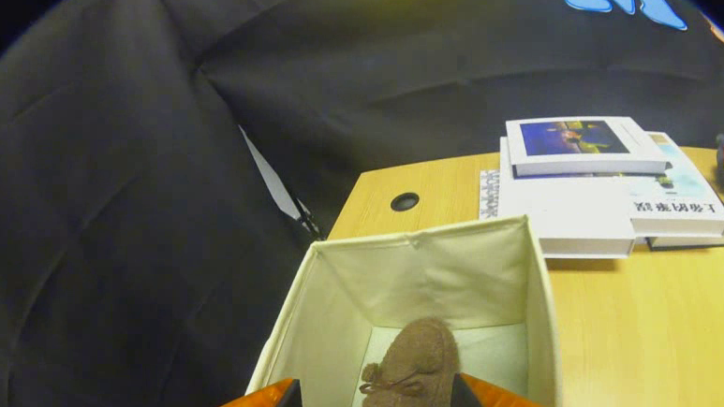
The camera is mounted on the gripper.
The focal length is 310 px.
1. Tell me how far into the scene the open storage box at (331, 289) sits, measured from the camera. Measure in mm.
From the viewpoint of this photo, the open storage box at (331, 289) is 292 mm away.
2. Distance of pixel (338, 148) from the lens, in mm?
From where the picture was taken, pixel (338, 148) is about 814 mm away.
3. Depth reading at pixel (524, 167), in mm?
The camera is separated from pixel (524, 167) by 383 mm.
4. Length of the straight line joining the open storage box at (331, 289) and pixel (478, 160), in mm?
The open storage box at (331, 289) and pixel (478, 160) are 468 mm apart.
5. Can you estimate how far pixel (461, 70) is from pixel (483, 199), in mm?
In the real scene, pixel (483, 199) and pixel (461, 70) are separated by 340 mm, point to point.
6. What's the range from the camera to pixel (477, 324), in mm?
Measured from the camera, pixel (477, 324) is 297 mm away.
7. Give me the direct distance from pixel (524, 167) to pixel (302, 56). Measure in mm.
The estimated distance from pixel (302, 56) to pixel (524, 167) is 568 mm.
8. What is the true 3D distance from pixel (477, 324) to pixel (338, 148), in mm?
Pixel (477, 324) and pixel (338, 148) are 638 mm apart.
